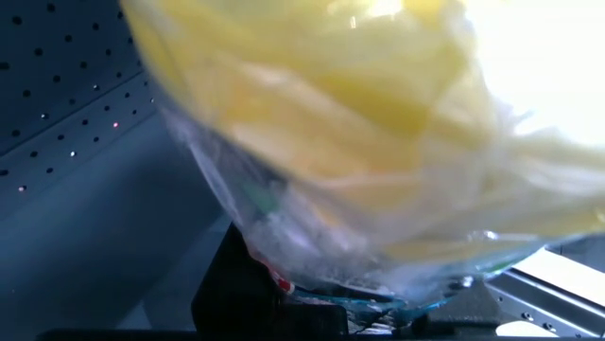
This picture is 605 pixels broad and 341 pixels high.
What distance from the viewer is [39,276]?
24.5 centimetres

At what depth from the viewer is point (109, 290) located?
24.5 centimetres

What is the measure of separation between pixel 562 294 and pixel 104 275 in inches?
21.31

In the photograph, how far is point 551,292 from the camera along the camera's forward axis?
0.412 metres

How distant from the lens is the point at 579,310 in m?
0.405

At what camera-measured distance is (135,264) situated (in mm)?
260

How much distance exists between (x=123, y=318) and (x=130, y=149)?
174mm

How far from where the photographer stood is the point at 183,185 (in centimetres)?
31.2

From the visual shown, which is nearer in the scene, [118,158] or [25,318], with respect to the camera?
[25,318]

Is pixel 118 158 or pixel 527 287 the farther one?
pixel 527 287

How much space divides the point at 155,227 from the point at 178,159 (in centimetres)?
8.0

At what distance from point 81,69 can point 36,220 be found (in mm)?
139

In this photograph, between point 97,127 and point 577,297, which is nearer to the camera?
point 97,127

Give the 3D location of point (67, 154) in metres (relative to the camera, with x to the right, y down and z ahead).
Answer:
(-0.226, -0.018, 0.294)

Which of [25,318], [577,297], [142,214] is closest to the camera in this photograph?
[25,318]

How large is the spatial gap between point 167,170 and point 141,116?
3.22 inches

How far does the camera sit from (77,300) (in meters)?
0.238

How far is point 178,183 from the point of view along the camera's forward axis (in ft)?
1.024

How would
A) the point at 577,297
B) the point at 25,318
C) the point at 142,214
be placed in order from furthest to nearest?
1. the point at 577,297
2. the point at 142,214
3. the point at 25,318

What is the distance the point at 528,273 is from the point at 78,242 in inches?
21.05

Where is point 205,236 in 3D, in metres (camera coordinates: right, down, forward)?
(-0.089, 0.057, 0.283)

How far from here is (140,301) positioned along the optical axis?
24.4cm

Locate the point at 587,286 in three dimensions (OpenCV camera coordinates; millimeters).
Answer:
(385, 152, 416)
